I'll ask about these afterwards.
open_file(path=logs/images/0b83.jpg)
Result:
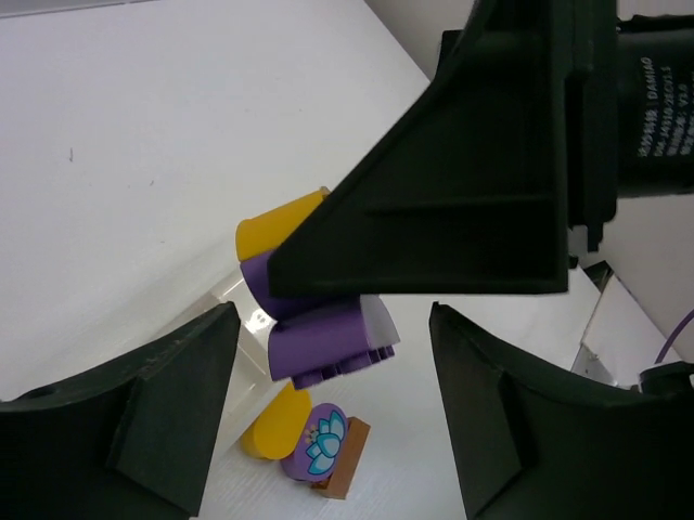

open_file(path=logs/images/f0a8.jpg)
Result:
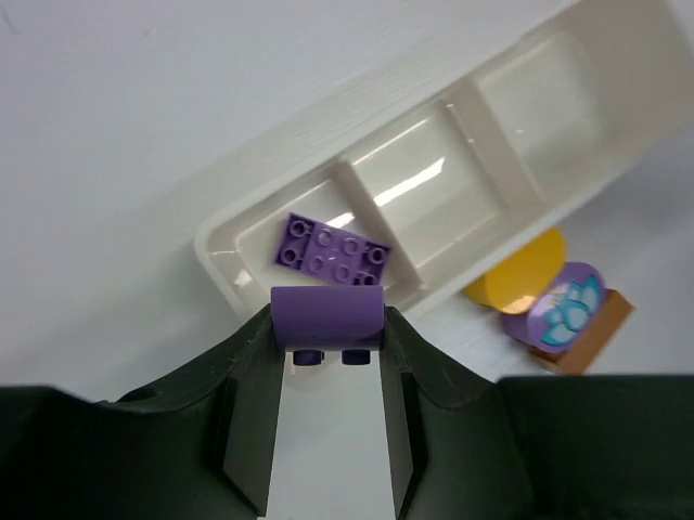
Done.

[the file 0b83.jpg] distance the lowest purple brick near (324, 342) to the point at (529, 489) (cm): 6.9
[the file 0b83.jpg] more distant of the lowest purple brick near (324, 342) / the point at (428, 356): point at (428, 356)
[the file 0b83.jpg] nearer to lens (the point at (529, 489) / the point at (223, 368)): point at (529, 489)
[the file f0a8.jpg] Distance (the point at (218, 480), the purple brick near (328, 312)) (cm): 5.7
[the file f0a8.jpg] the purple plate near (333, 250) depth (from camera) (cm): 24.2
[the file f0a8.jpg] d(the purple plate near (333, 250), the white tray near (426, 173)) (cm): 8.3
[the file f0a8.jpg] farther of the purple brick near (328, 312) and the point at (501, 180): point at (501, 180)
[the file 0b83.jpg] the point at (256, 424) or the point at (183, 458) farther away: point at (256, 424)
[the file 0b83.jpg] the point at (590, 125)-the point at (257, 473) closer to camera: point at (590, 125)
